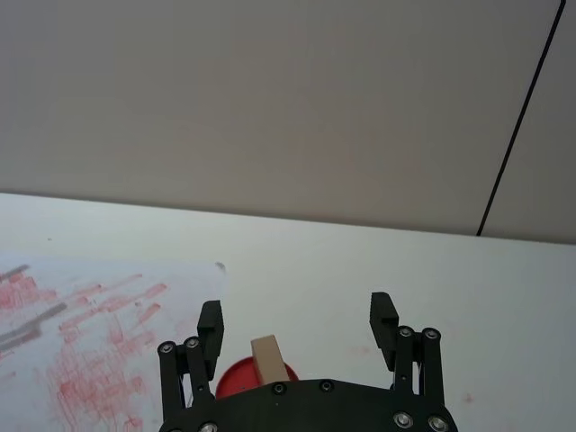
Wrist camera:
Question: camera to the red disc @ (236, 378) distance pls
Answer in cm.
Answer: 27.2 centimetres.

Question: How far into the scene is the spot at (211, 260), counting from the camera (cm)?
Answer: 39.5 centimetres.

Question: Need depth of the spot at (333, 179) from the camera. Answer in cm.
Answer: 41.7 centimetres.

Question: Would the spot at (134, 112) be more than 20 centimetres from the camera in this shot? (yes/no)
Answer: Yes.

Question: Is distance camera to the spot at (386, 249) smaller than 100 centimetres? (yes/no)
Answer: Yes.

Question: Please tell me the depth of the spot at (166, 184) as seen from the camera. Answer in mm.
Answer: 466 millimetres.

